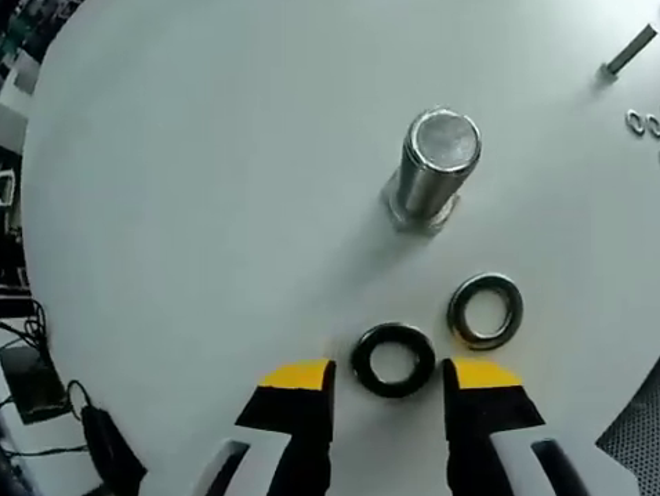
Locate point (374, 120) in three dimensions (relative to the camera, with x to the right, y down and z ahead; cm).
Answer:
(2.1, -6.5, 13.8)

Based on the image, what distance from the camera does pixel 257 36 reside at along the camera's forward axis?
16.1 cm

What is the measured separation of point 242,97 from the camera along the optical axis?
156 mm

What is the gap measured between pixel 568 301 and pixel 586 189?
64 millimetres

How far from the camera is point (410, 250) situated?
12.9cm

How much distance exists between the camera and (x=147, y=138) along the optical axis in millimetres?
171

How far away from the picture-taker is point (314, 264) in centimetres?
13.8

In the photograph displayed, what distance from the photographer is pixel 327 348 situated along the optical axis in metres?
0.134

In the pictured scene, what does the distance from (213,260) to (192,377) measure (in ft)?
0.236

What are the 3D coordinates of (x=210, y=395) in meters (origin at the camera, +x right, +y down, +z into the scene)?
(-0.073, 0.085, 0.145)

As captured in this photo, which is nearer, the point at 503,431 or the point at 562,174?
the point at 503,431

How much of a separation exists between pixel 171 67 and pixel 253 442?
24.7 cm

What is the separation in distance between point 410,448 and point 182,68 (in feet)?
0.944

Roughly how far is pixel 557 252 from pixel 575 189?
0.124 ft

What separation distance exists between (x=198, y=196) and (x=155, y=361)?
0.108 metres

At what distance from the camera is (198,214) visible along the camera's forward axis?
0.154 m

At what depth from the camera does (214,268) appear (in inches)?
5.87

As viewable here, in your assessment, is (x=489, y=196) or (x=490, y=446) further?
(x=489, y=196)

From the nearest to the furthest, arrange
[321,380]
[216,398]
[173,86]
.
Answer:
[321,380], [216,398], [173,86]

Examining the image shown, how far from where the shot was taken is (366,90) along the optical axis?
14.1cm

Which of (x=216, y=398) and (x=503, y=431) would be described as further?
(x=216, y=398)

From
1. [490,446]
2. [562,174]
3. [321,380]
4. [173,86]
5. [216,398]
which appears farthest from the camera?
[173,86]

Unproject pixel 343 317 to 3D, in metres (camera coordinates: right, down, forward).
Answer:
(0.006, 0.032, 0.133)
